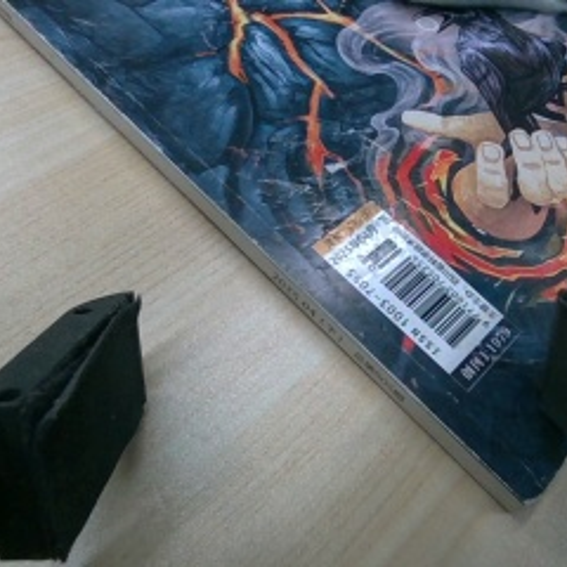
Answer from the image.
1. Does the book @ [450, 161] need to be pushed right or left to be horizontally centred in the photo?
Left
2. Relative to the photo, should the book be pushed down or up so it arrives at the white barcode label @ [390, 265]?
Down
